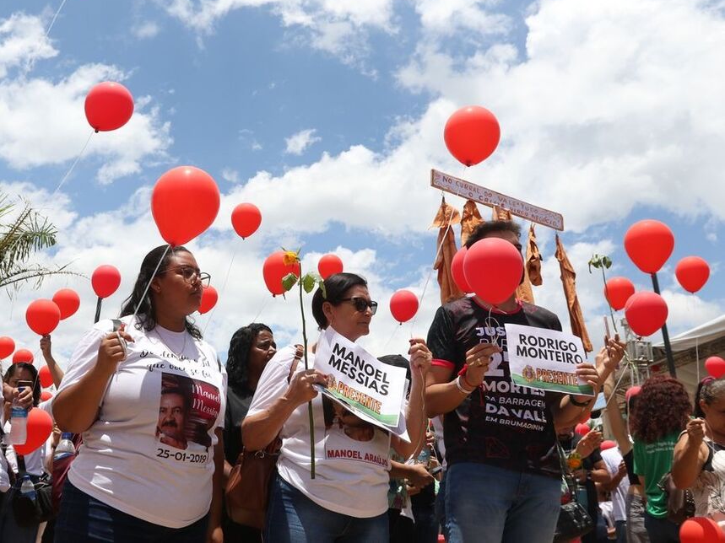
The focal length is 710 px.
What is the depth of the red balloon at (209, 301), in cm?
864.1
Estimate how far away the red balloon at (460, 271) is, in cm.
446.3
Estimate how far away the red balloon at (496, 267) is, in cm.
321.3
